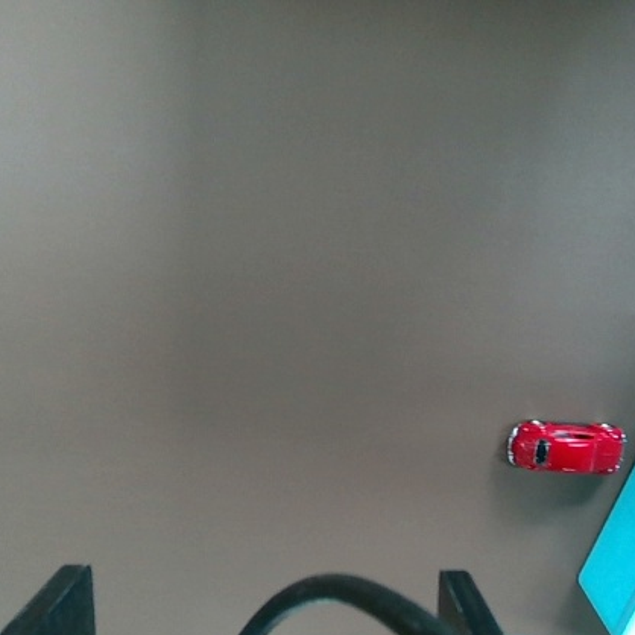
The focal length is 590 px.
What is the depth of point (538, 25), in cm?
47.1
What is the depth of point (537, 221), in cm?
50.6
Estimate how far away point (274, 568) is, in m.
0.576
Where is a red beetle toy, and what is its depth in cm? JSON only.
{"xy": [540, 447], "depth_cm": 52.3}
